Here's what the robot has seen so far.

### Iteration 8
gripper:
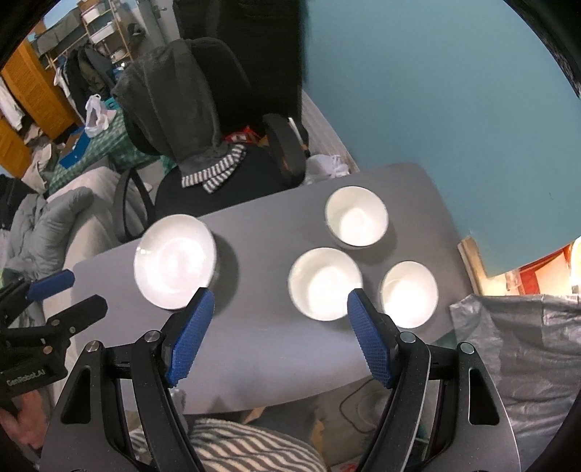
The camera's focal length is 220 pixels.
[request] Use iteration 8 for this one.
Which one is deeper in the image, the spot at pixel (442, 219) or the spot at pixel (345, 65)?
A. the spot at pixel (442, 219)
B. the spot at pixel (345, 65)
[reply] B
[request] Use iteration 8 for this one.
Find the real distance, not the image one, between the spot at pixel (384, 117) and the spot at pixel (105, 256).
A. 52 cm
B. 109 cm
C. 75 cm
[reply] C

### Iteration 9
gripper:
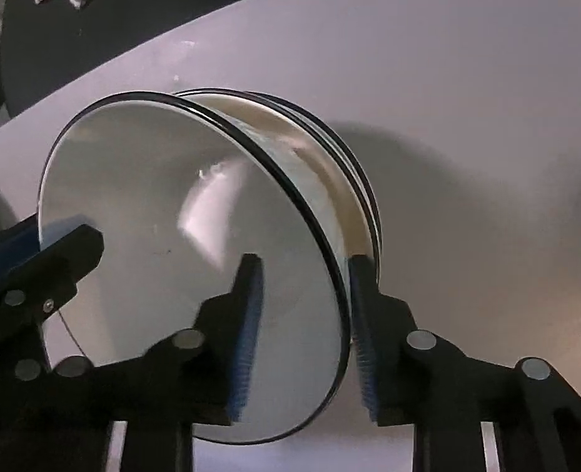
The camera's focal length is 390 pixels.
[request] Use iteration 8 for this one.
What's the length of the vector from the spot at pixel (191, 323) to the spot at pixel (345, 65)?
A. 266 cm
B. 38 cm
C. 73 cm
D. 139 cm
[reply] C

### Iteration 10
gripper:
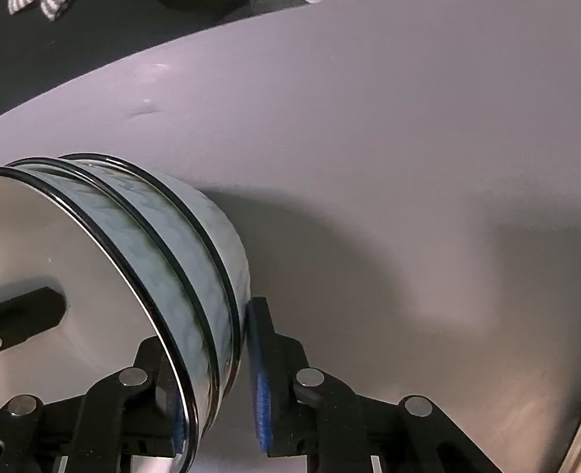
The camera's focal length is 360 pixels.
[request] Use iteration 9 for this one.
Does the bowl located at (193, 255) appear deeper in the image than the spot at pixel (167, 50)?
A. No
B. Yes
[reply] A
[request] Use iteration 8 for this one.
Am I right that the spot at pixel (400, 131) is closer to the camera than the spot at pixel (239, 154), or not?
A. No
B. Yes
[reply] B
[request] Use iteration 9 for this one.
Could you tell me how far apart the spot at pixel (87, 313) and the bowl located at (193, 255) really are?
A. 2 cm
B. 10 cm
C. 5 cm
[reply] C
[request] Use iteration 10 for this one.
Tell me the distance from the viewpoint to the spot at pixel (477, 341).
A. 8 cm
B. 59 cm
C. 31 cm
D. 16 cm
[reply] D
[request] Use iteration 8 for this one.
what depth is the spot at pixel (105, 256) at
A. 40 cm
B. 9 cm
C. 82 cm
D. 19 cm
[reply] A
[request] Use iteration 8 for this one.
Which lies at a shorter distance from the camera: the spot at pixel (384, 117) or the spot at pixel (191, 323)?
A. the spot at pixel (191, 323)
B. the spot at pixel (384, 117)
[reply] A
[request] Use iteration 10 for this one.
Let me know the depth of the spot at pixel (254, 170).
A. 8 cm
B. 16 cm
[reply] B
